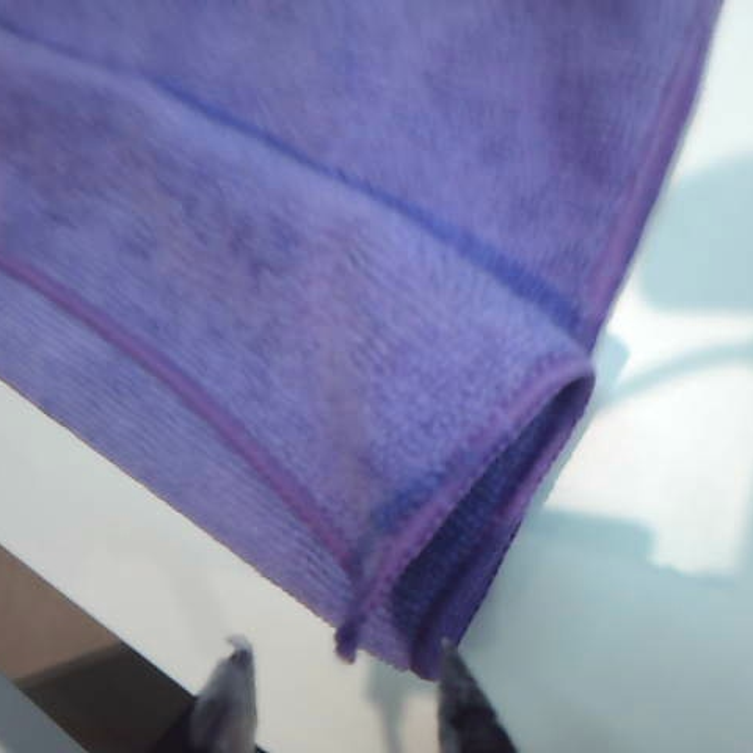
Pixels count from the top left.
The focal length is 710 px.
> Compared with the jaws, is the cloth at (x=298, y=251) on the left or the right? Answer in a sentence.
Pretty sure it's left.
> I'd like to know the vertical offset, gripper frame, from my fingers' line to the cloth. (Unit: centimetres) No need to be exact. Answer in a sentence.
You need 3 cm up.
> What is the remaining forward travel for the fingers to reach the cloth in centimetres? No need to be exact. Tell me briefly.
Close to 8 cm.
